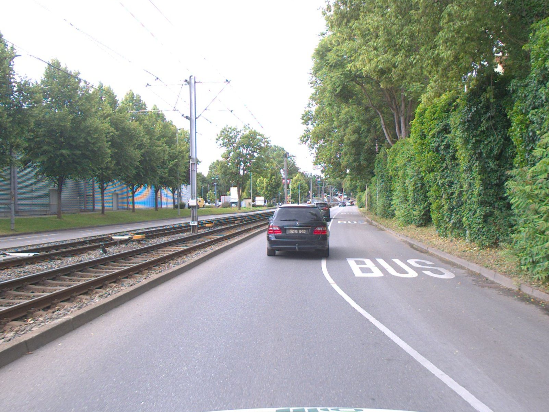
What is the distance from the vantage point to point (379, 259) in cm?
1527

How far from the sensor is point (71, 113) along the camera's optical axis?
1806 inches

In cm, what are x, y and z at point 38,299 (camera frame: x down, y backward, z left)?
(146, -926, 389)

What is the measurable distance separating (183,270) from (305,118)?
57523 mm

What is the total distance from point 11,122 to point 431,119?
27.6m

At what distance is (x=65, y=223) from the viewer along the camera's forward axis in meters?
45.6

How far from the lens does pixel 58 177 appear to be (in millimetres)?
46883

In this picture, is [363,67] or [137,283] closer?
[137,283]

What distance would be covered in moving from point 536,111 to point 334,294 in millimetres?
4768

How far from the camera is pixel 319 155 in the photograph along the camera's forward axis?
202 feet

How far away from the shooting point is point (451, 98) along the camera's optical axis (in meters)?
18.3

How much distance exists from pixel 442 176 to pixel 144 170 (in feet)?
166

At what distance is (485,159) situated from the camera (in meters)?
15.1

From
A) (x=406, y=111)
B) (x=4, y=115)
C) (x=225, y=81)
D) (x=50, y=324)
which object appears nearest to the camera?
(x=50, y=324)

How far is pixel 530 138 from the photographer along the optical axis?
32.9 feet

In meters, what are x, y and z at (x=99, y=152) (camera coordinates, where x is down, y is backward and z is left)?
(-4.21, -46.65, 14.62)

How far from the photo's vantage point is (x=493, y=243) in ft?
49.3

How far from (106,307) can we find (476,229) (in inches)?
445

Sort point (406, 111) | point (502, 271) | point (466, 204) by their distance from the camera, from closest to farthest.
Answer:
point (502, 271), point (466, 204), point (406, 111)

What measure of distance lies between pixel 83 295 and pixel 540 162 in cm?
765

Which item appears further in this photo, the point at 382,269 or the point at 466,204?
the point at 466,204

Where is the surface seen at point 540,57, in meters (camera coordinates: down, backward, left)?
(-2.37, -9.19, -4.48)

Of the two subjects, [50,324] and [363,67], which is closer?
[50,324]
